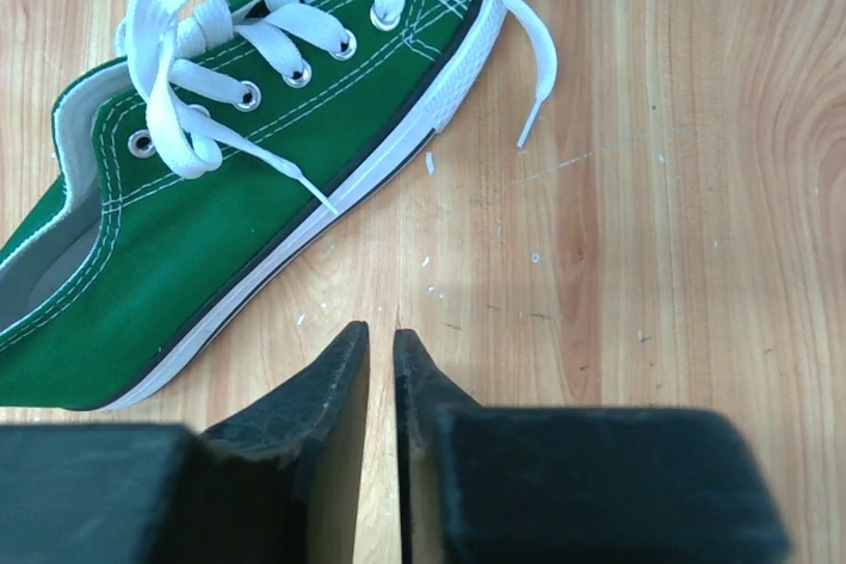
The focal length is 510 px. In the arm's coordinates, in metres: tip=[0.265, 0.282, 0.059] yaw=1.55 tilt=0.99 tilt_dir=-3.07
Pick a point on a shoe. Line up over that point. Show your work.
Shoe: pixel (263, 105)
Where the gripper would land: (403, 334)
Offset right in the picture ≈ -0.039 m
Offset up in the picture ≈ 0.074 m
Picture right, in the arm's axes = (cos(yaw), sin(yaw)) = (cos(1.55), sin(1.55)) = (0.021, 1.000)
Picture up, in the arm's axes = (-sin(yaw), cos(yaw)) = (-1.000, 0.021)
Move = offset right × picture right + offset up × picture up = -0.039 × (0.021, 1.000) + 0.074 × (-1.000, 0.021) = (-0.075, -0.037) m
New position = tip + move = (0.265, 0.282) + (-0.075, -0.037) = (0.190, 0.245) m
Distance to move = √((-0.075)² + (-0.037)²) = 0.084 m
Lined up before moving (within 0.02 m)? 0.084 ≥ 0.02, so no
